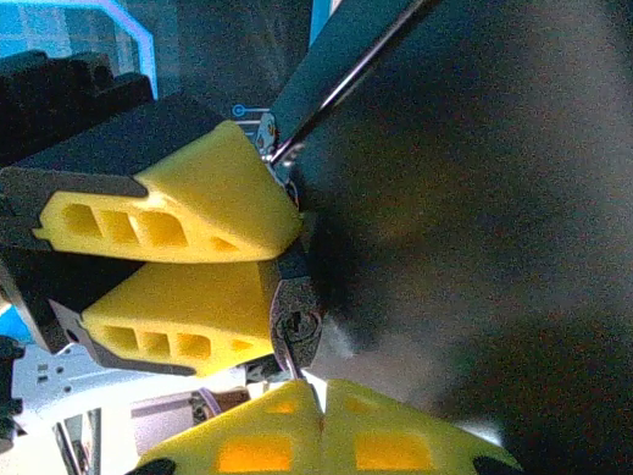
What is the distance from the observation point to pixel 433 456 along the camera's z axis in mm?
66

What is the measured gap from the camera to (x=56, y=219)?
121 mm

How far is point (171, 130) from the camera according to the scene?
0.127 meters

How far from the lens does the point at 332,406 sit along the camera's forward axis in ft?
0.258

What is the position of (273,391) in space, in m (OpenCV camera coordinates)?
(-0.008, 0.027, 0.084)

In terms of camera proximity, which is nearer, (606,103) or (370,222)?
(606,103)

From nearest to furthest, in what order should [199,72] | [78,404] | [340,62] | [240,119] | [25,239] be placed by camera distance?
[340,62] → [25,239] → [78,404] → [199,72] → [240,119]

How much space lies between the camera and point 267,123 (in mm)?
149

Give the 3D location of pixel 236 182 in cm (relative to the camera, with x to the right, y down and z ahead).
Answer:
(-2.0, -1.4, 12.0)

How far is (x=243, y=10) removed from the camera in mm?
603

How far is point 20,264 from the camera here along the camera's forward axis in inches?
5.60

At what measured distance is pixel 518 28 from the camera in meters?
0.052

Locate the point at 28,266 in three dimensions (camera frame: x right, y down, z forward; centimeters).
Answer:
(-8.8, 0.9, 14.5)

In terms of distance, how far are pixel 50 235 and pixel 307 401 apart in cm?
8.7

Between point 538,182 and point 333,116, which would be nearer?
point 538,182

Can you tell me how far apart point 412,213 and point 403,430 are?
0.113ft

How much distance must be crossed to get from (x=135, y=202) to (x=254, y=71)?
22.98 inches

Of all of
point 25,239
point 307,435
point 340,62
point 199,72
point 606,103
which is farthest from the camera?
point 199,72

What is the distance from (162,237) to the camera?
0.121 m

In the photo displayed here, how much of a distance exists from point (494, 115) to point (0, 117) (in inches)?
5.49

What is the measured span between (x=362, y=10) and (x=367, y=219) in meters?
0.039

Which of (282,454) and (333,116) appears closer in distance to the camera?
(282,454)
